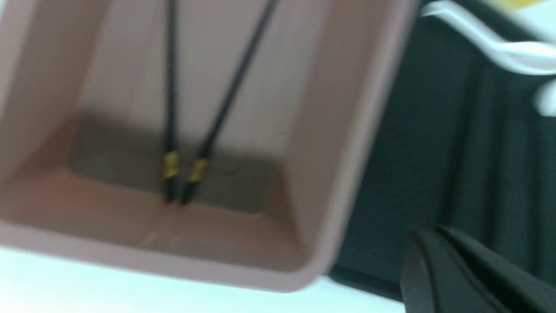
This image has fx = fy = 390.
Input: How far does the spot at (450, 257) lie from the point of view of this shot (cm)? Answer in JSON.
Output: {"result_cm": 9.4}
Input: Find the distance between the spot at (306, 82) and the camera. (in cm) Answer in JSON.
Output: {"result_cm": 36.8}
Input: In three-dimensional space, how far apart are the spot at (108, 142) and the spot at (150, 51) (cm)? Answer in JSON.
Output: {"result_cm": 8.2}
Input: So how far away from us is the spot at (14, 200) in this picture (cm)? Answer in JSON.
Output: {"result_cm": 24.2}
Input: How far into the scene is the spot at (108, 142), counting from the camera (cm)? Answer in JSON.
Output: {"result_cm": 31.9}
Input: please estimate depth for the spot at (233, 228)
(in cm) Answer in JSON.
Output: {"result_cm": 33.0}
